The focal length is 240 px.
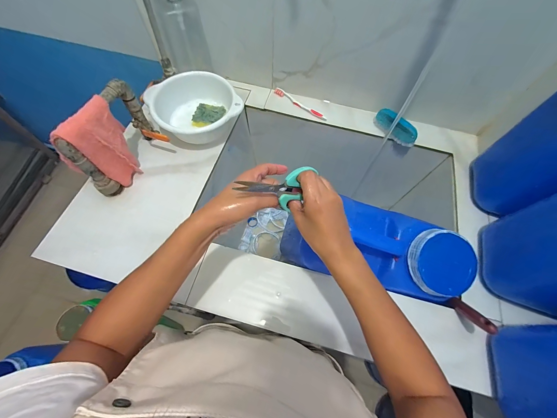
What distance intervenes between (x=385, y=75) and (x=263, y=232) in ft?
2.10

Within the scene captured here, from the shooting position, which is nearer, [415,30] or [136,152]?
[415,30]

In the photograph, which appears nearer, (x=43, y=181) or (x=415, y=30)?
(x=415, y=30)

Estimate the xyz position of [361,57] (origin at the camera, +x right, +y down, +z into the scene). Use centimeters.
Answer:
(20.1, -36.7, 58.6)

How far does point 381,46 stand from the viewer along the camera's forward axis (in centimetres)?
55.5

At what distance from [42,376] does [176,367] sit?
113mm

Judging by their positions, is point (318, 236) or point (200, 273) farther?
point (200, 273)

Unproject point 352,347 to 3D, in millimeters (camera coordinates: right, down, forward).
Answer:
(136, 256, 447)

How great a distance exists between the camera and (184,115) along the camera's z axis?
65.5 cm

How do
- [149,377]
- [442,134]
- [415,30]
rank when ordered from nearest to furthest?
[149,377] → [415,30] → [442,134]

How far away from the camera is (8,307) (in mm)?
1261

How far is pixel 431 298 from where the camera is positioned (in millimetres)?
457

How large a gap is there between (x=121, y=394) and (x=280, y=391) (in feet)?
0.42

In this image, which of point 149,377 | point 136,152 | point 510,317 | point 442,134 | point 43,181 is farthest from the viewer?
point 43,181

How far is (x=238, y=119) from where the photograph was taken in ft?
2.23

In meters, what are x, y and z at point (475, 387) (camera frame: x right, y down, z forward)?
(0.358, 0.325, 0.440)

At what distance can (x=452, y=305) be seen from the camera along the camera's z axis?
48.7cm

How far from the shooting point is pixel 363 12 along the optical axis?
515 millimetres

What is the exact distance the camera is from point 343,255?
0.31m

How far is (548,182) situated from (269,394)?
54.8 cm

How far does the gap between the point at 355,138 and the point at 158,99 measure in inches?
21.55

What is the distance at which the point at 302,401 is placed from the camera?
0.678ft

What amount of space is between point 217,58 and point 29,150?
5.072 ft
